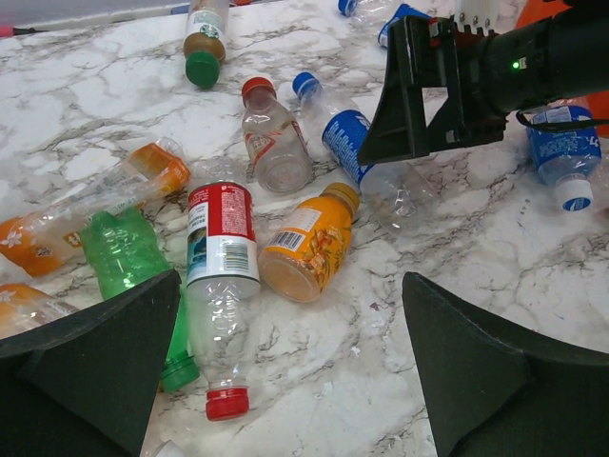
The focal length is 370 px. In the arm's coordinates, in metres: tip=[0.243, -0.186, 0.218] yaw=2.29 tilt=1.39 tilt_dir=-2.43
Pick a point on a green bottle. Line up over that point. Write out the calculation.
Green bottle: at (124, 254)
Where the gripper would land: (285, 368)
Gap right in the picture ≈ -0.137 m
Gap up in the picture ≈ 0.079 m
Picture right, in the arm's axes = (cos(yaw), sin(yaw)) = (cos(2.29), sin(2.29)) = (-0.659, 0.752)
Picture up, in the arm's axes = (-sin(yaw), cos(yaw)) = (-0.752, -0.659)
Move = gap right * picture right + gap up * picture up = -0.137 * (-0.659, 0.752) + 0.079 * (-0.752, -0.659) = (0.031, -0.155) m
Goal = tip + move = (0.243, -0.186) + (0.031, -0.155) = (0.274, -0.341) m
Distance to move = sqrt(0.031^2 + (-0.155)^2) = 0.158 m
Already lined up (within 0.02 m)? 0.158 >= 0.02, so no
